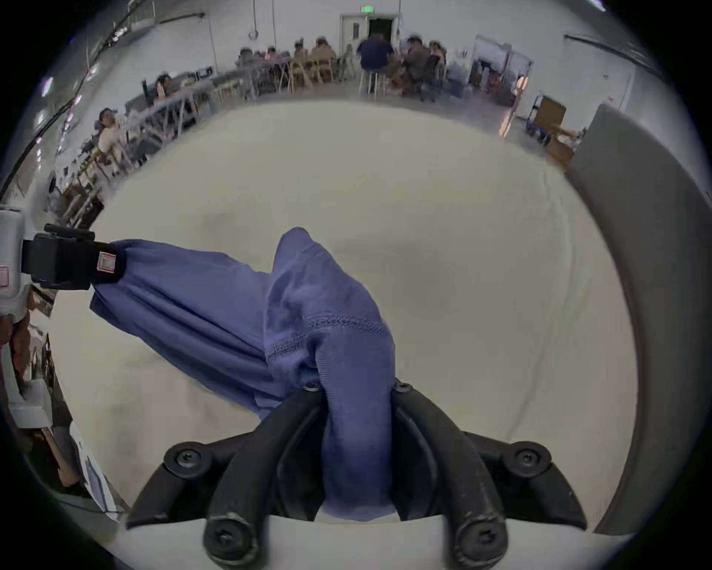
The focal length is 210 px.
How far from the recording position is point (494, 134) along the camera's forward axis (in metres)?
0.643

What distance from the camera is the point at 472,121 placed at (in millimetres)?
660
